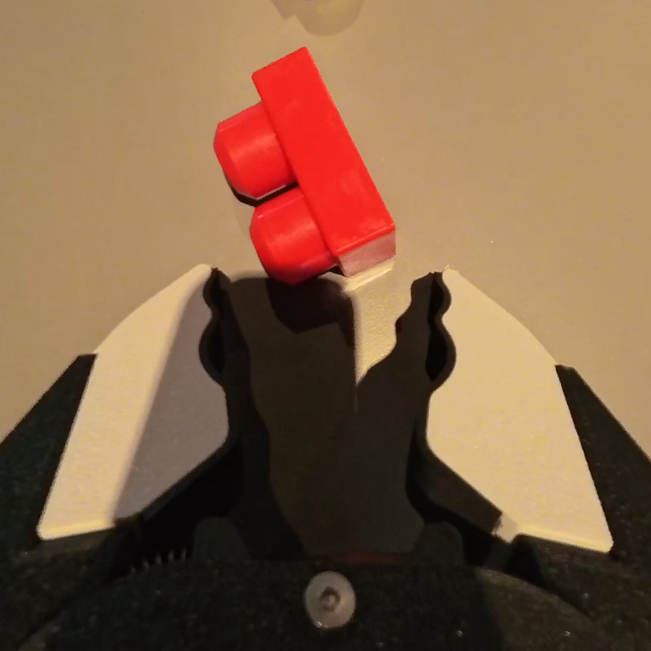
The depth of the red two-stud block located at <307, 165> is twelve centimetres.
The point at <476, 193> sits fifteen centimetres from the camera.
The point at <501, 605> is at a depth of five centimetres.
The point at <269, 312> sits fifteen centimetres from the camera.
From the look of it, the point at <95, 430> is seven centimetres from the camera.
The point at <510, 255> has a depth from the camera of fifteen centimetres.
